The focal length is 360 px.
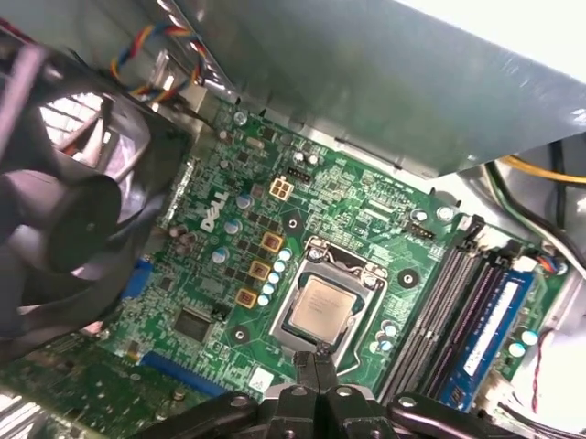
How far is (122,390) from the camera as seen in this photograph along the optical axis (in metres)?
0.182

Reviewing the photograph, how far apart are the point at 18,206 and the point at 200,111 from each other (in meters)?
0.110

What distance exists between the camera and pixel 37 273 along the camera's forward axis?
4.74 inches

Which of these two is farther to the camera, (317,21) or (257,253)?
(257,253)

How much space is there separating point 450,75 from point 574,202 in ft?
0.589

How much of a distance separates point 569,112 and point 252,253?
0.168 metres

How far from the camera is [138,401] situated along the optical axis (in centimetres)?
18.1

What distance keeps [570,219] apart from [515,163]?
70 mm

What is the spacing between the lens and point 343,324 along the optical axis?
21.2 centimetres

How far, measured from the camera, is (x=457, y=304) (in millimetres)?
209

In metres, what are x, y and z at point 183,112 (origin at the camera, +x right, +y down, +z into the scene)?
(-0.057, -0.059, 0.190)

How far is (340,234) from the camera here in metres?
0.216

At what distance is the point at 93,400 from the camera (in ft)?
0.553

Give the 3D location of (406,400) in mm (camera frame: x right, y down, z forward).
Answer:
(33, 51, 105)

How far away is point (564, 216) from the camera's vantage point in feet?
0.697

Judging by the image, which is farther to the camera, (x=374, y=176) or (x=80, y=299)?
(x=374, y=176)

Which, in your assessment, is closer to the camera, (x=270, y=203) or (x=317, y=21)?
(x=317, y=21)

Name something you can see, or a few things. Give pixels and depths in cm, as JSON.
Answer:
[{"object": "socket", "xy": [320, 306], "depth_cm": 21.2}, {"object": "green motherboard", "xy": [230, 265], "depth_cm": 22.1}]
